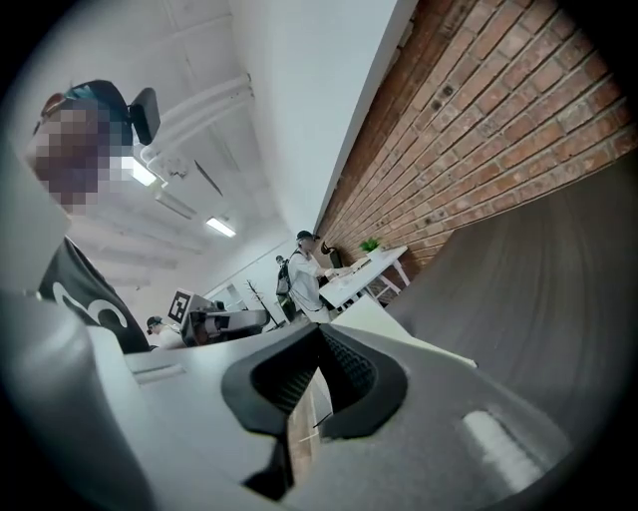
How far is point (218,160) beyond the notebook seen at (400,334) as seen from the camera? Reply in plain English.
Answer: Roughly 4.9 ft.
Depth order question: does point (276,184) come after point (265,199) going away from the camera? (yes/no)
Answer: no
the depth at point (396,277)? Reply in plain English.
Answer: That's 3.7 ft.
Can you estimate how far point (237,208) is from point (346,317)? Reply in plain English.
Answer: They're about 11.6 ft apart.
